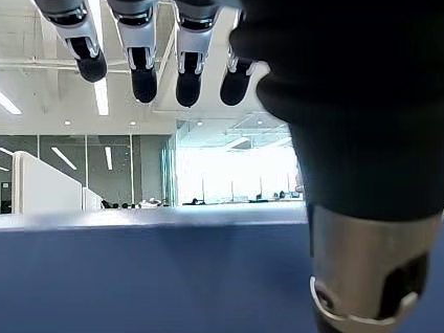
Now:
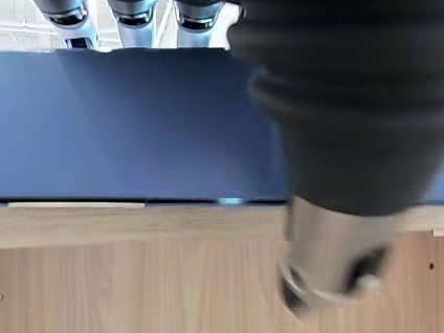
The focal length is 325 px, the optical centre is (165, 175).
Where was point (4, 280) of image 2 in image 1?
out of view
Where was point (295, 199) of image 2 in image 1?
on the gripper
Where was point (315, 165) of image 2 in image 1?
on the gripper
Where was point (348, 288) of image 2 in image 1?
on the gripper
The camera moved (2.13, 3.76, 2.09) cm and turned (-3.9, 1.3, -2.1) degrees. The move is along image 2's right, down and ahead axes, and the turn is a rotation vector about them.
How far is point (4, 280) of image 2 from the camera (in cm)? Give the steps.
In image 1: out of view, so can't triangulate
Depth by eye ~ 42.7 cm
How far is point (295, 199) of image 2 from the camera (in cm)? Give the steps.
In image 1: it moves with the camera, so can't triangulate
Depth by eye ~ 8.1 cm
